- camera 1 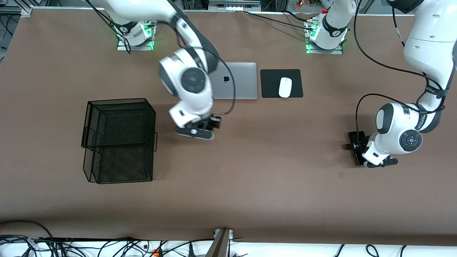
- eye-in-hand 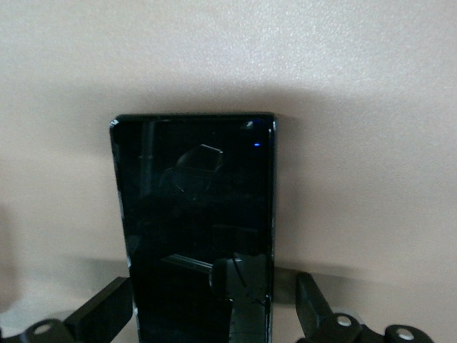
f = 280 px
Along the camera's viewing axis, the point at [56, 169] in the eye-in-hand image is 14 centimetres out.
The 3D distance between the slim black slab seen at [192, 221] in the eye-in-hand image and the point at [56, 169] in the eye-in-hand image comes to 7 centimetres.
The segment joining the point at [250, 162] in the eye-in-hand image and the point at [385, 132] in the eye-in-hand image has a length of 6 centimetres.
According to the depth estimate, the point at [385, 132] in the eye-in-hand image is 12 centimetres from the camera.
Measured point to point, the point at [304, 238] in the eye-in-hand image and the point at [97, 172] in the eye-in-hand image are 10 centimetres apart.
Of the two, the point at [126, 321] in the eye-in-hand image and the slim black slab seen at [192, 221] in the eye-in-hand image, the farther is the point at [126, 321] in the eye-in-hand image.
